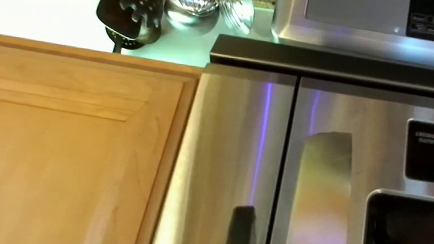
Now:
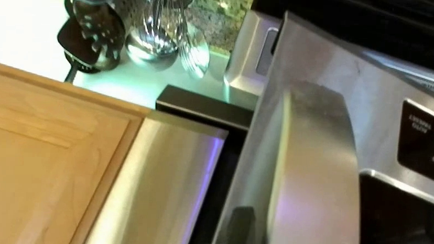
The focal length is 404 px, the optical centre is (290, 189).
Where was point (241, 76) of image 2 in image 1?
[289, 25]
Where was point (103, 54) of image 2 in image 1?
[144, 25]
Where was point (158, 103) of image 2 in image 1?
[212, 55]
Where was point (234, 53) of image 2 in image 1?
[278, 3]
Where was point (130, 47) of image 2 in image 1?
[170, 13]
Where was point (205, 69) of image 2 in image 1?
[250, 24]
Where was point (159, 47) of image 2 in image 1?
[199, 6]
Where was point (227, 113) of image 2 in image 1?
[284, 56]
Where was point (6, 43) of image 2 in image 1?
[51, 31]
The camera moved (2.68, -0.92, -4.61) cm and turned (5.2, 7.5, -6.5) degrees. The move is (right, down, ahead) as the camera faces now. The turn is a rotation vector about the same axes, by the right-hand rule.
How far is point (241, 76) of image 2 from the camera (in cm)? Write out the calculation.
In image 1: (289, 25)
Lens distortion: small
With the camera's turn undone = (289, 25) rotated by (-5.2, -7.5, 6.5) degrees = (253, 63)
Parallax in y = 63 - 76 = -13 px
Pixels from centre = 63 - 189 = -126 px
Depth = (focal length * move down - pixels from centre * move ahead) / parallax = (404 * (-0.92) - (-126) * (-4.61)) / (-13) = (-371.68 - 580.86) / (-13) = -952.54 / (-13) = 73.3 cm
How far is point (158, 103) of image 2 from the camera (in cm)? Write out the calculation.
In image 1: (212, 55)
Lens distortion: small
With the camera's turn undone = (212, 55) rotated by (-5.2, -7.5, 6.5) degrees = (172, 80)
Parallax in y = 80 - 103 = -23 px
Pixels from centre = 80 - 189 = -109 px
Depth = (focal length * move down - pixels from centre * move ahead) / parallax = (404 * (-0.92) - (-109) * (-4.61)) / (-23) = (-371.68 - 502.49) / (-23) = -874.17 / (-23) = 38.0 cm
